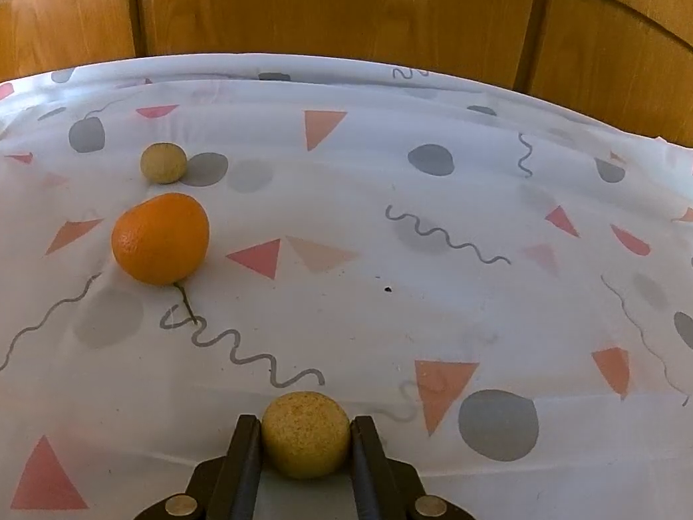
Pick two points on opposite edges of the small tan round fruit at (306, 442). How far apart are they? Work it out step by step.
Real span ≈ 2.5 cm
Opposite edges: (303, 391), (309, 479)
Span in pixels = √((309 - 303)² + (479 - 391)²) = 88 px
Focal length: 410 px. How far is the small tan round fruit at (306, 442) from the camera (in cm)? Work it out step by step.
Distance from the camera = focal length × real span / span in pixels = 410 × 2.5 / 88 = 11.6 cm
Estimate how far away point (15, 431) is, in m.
0.112
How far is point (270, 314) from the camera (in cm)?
15.5
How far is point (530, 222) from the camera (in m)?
0.204
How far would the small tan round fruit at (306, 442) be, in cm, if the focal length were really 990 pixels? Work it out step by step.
Distance from the camera = focal length × real span / span in pixels = 990 × 2.5 / 88 = 28.1 cm
